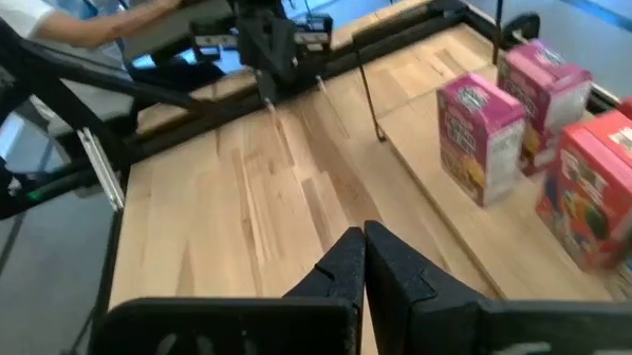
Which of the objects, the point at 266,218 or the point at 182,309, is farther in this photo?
the point at 266,218

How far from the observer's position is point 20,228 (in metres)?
2.238

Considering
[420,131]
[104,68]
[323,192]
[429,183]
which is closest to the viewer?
[429,183]

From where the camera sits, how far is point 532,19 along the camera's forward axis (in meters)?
0.562

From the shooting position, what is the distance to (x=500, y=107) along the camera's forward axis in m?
0.285

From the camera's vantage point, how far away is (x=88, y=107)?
61.5cm

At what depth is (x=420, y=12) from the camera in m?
0.703

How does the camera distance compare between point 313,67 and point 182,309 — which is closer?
point 182,309

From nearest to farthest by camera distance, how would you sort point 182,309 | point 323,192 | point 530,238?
point 182,309, point 530,238, point 323,192

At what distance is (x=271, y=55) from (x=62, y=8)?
34.32 inches

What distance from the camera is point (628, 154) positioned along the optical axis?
0.227m

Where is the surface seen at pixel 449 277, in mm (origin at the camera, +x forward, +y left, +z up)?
(68, -27, -20)

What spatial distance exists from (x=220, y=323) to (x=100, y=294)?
0.594 m

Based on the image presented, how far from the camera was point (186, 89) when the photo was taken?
85.1 centimetres

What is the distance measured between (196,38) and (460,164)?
0.351 metres

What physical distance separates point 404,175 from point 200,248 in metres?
0.317

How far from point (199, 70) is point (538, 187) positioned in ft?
2.743

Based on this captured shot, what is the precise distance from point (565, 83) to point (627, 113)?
50 mm

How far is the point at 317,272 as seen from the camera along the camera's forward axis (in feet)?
0.234

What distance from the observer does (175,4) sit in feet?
3.078

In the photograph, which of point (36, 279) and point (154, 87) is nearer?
point (154, 87)

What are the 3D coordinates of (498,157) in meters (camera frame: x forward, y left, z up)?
(0.311, -0.169, 0.018)

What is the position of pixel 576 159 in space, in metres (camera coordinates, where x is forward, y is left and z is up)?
(0.253, -0.199, 0.014)
